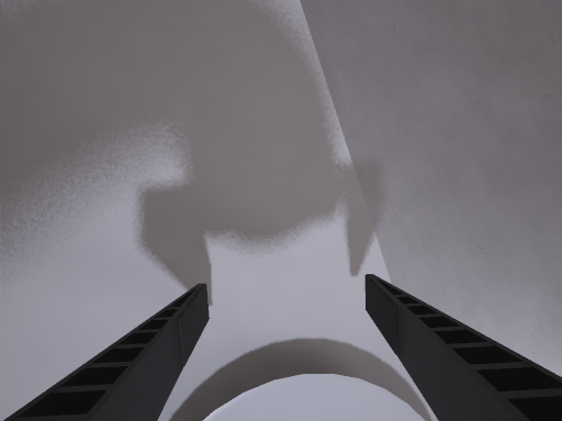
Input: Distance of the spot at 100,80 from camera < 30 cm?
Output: yes
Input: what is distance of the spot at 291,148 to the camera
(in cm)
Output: 16.0
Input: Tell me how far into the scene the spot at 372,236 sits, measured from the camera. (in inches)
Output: 6.4
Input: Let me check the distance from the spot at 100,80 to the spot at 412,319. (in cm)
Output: 17.8
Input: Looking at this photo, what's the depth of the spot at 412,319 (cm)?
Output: 8.5
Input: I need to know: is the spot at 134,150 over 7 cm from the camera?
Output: yes
